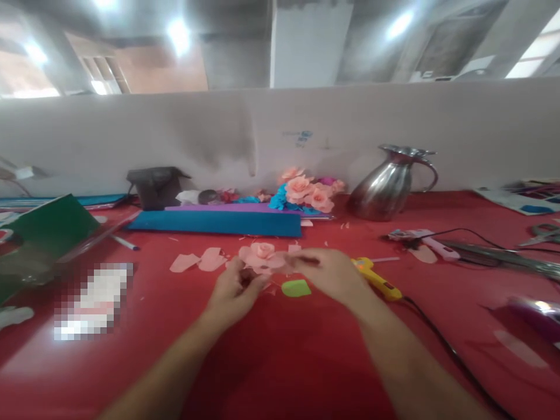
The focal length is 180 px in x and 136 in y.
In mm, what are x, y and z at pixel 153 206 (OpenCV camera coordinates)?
(-415, -16, 549)

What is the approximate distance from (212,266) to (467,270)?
53.6 cm

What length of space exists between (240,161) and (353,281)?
0.50 metres

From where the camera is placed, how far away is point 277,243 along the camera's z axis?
1.520 feet

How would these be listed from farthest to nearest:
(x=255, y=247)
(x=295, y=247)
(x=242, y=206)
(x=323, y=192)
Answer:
(x=242, y=206), (x=323, y=192), (x=295, y=247), (x=255, y=247)

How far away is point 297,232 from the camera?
50.3 cm

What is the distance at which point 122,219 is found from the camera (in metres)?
0.52

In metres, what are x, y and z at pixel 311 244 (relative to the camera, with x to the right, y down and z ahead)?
(0.075, 0.114, 0.474)

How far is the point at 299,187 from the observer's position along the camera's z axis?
512mm

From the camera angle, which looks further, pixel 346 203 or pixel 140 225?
pixel 346 203

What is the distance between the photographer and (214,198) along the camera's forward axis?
60.4 cm

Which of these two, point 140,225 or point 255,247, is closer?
point 255,247

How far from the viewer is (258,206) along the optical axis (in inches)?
22.81

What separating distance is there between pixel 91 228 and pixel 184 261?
0.34 metres

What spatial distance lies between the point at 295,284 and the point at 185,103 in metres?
0.66

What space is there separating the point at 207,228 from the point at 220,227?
3.7 cm

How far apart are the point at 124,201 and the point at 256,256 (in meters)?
0.63

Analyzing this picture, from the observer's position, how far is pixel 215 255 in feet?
1.35

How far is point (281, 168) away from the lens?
1.953 ft

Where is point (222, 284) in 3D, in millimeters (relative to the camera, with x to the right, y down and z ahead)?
(-79, 136, 243)

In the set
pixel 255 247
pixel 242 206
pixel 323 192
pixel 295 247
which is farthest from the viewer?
pixel 242 206

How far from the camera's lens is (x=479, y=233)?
0.57m

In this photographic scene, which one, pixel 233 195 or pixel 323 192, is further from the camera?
pixel 233 195
